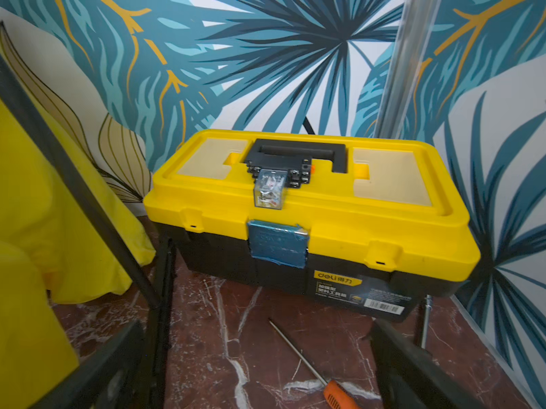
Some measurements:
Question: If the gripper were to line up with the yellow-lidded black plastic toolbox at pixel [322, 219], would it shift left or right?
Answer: Right

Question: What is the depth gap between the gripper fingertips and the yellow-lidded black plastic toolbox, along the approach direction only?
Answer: 137mm

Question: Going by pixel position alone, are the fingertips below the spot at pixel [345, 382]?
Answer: No

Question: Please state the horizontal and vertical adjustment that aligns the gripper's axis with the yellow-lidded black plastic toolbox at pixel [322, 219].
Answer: 67mm to the right / 30mm down

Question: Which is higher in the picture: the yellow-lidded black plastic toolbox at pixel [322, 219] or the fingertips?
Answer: The yellow-lidded black plastic toolbox at pixel [322, 219]

